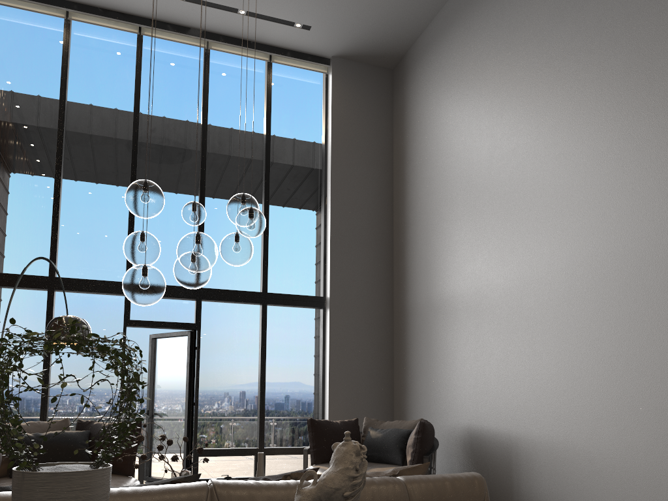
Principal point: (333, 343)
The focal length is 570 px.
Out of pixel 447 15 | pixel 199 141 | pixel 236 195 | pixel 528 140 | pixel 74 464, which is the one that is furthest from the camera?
pixel 199 141

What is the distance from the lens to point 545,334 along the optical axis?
5.07m

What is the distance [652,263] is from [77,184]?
636 cm

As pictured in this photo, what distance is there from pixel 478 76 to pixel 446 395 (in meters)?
3.56

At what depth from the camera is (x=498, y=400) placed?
18.6 feet

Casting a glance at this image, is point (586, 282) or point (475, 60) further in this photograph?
point (475, 60)

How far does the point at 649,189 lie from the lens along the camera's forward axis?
410cm

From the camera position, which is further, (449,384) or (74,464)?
(449,384)

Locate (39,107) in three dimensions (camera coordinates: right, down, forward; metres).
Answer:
(-3.60, -2.89, 6.99)

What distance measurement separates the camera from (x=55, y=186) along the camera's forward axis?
6.86 meters

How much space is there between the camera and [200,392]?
24.0ft

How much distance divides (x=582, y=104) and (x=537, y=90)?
0.68m

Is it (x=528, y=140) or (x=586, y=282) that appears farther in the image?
(x=528, y=140)

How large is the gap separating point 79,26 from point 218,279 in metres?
3.61

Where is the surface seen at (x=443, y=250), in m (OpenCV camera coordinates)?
(1.30, -1.11, 6.82)

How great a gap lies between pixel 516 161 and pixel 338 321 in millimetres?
3159

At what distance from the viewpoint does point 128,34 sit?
743 centimetres

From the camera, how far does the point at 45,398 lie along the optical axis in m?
6.61

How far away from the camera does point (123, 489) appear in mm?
1671

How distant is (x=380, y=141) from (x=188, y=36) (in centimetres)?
291

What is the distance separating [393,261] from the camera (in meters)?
8.12

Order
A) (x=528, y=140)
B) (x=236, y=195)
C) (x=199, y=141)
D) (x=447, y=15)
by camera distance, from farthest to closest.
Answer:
(x=199, y=141) → (x=447, y=15) → (x=528, y=140) → (x=236, y=195)

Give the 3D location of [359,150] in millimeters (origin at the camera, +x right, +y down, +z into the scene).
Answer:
(356, -2741, 8104)
